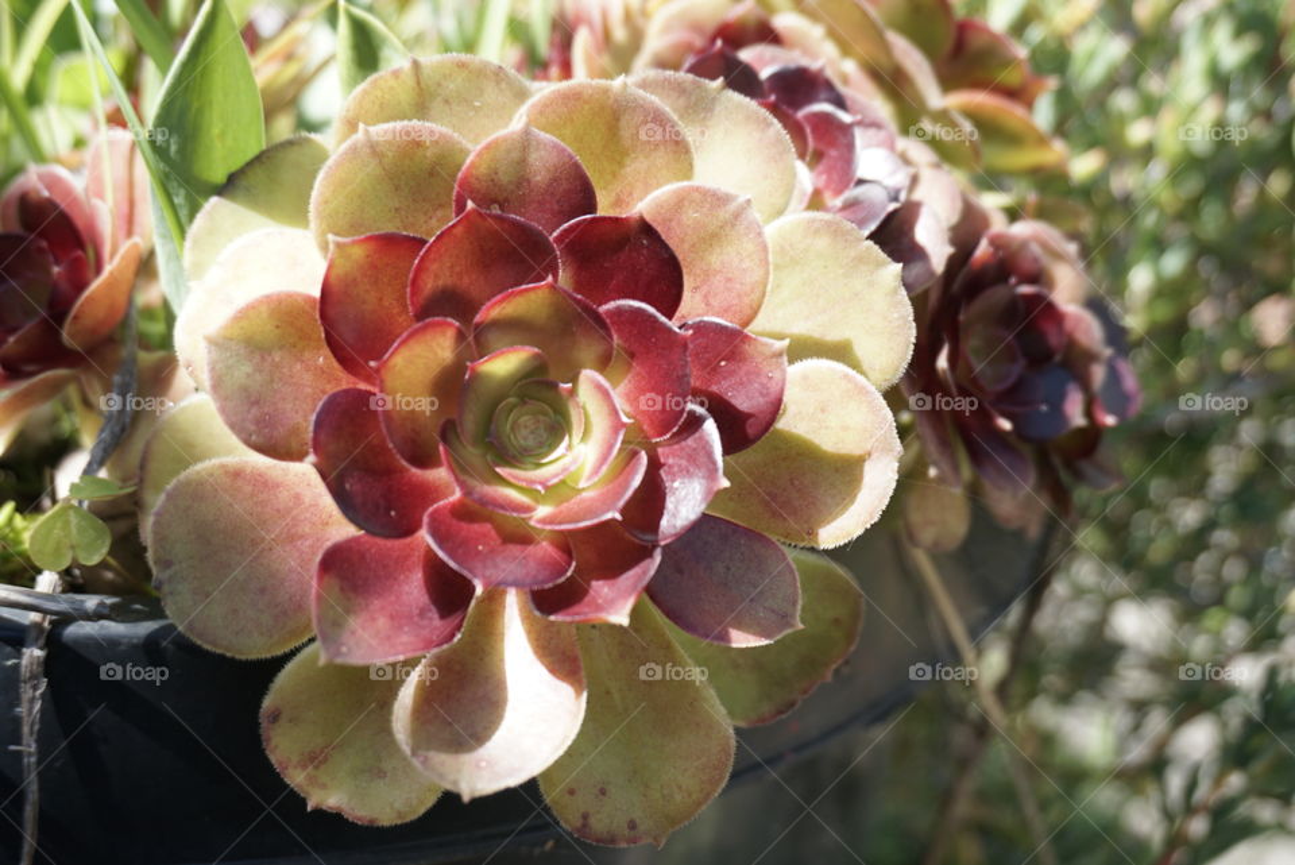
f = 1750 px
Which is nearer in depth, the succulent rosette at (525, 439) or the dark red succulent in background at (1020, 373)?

succulent rosette

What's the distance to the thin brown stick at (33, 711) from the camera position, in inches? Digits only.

13.0

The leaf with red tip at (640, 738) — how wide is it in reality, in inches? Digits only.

1.1

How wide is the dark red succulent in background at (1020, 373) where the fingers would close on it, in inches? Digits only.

2.9

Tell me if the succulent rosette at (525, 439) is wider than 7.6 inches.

No

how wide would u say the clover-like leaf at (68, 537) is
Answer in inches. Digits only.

0.6

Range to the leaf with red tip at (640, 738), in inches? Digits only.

13.2

